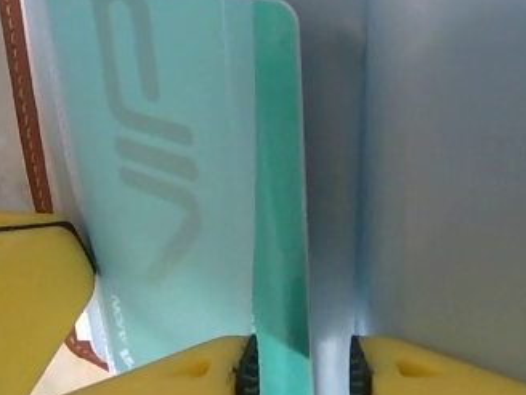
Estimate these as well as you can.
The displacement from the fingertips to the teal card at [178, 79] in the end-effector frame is 1.9 cm left, 3.7 cm up and 2.1 cm forward.
